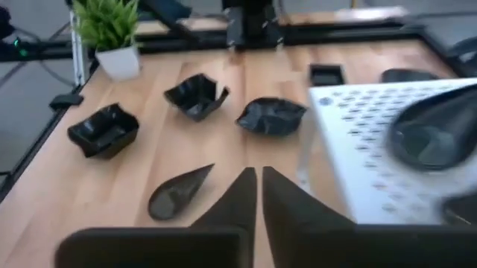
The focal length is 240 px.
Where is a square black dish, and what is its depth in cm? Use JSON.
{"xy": [105, 132], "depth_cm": 36.1}
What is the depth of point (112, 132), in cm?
36.7
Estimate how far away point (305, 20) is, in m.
0.623
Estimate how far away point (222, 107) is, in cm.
42.2
